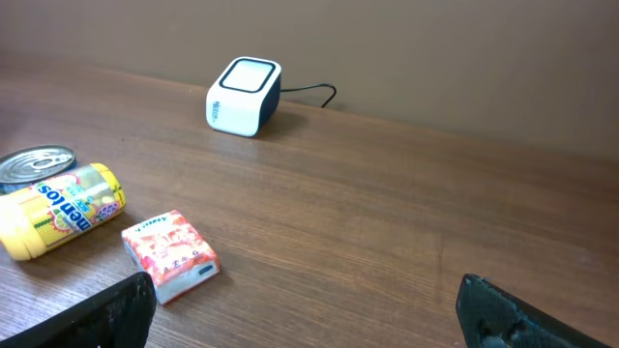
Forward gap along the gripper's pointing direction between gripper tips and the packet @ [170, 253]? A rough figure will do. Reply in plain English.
Close to 13cm.

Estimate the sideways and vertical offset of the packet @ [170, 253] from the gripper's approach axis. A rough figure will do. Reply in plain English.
The gripper should go 11cm left and 9cm down.

